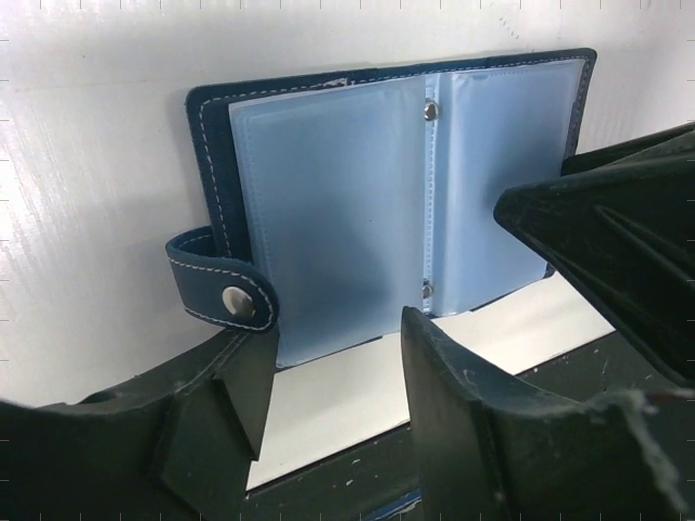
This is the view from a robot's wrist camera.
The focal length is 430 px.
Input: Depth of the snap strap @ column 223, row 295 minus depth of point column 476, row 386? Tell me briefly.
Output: Around 28 mm deeper.
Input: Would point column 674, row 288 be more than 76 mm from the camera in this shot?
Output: Yes
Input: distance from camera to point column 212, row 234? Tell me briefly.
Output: Somewhere near 127 mm.
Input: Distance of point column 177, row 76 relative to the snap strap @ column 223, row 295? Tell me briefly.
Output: 58 mm
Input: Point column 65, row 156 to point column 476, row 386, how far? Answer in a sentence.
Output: It comes to 110 mm.
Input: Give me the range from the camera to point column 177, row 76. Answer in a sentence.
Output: The depth is 109 mm.
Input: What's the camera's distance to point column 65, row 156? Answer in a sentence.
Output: It's 106 mm away.
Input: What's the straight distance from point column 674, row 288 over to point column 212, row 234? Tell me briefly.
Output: About 132 mm, straight-line.
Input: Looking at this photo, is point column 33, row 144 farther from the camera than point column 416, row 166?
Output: No
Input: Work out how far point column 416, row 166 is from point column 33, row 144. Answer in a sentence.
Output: The distance is about 108 mm.
